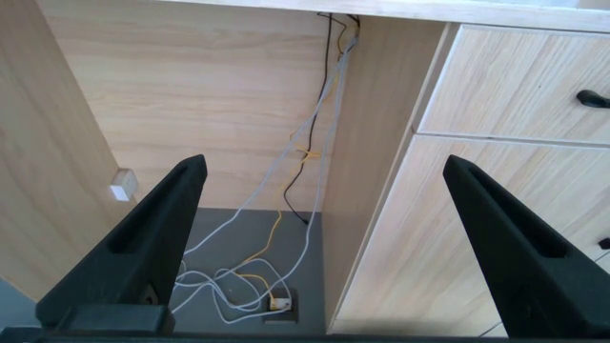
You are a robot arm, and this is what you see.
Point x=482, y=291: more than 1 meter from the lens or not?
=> no
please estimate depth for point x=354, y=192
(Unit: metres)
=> Depth: 0.708 meters.
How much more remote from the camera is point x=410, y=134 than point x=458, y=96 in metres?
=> Estimated 0.065 meters.
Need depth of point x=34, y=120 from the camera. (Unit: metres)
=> Maybe 0.771 meters.
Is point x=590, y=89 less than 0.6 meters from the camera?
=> yes
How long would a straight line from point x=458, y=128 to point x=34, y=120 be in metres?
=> That's roughly 0.933 meters.
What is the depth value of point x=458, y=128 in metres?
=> Roughly 0.336 meters from the viewpoint.
